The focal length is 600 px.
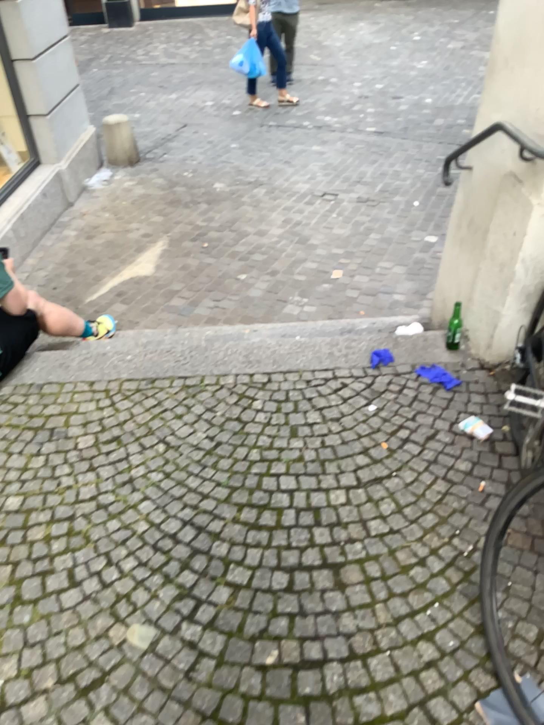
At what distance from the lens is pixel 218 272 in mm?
4129

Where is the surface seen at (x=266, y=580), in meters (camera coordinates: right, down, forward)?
(-0.01, 0.63, 1.66)

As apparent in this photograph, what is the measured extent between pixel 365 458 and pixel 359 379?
454 millimetres

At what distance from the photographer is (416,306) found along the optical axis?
3.67m

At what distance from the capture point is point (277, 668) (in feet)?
4.77

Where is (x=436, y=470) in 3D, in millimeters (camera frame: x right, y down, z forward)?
(550, 384, 1983)

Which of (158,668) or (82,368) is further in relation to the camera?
(82,368)

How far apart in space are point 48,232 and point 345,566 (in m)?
4.01

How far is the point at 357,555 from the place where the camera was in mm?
1726

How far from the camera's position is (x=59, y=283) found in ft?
13.1

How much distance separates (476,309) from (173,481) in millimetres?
1390

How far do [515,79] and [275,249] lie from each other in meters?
2.38

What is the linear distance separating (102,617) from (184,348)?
129 cm

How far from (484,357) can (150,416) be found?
1.34 m

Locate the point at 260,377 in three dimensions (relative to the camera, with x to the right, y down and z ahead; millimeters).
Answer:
(-42, 91, 2477)

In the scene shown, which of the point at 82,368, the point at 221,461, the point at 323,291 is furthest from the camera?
the point at 323,291

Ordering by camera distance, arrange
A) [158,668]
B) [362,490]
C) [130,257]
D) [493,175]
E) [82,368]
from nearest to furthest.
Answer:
[158,668] < [362,490] < [493,175] < [82,368] < [130,257]

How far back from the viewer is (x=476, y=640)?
4.92 feet

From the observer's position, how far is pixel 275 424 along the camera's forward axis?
2.23 m

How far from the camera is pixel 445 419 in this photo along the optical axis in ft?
7.20

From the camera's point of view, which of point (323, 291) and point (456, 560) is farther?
point (323, 291)

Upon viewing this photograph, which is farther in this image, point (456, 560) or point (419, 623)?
point (456, 560)

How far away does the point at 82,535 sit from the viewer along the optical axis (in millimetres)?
1828
